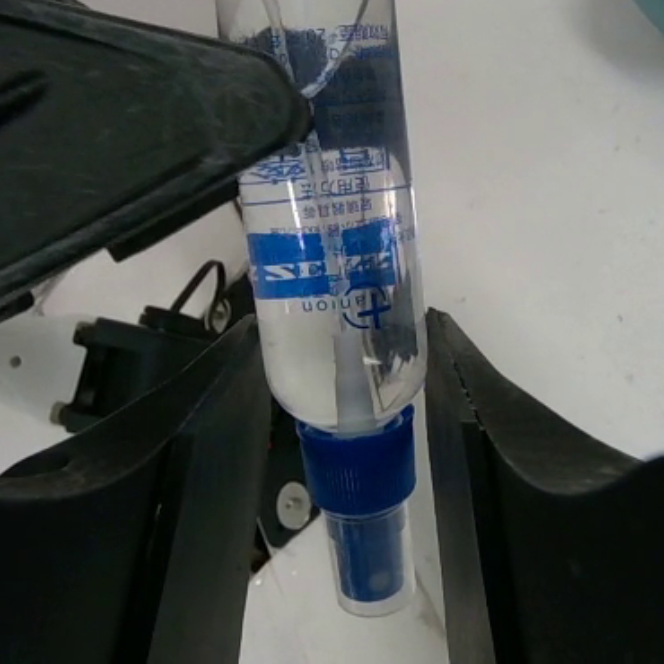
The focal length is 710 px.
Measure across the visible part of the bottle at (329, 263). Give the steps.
Actual size ~ 3.0 cm
Edge pixels: (251, 272), (417, 255)
Size in pixels = sqrt((417 - 251)**2 + (272 - 255)**2) = 167 px
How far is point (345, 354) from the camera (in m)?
0.125
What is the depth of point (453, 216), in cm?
46.4
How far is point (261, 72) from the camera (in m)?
0.101
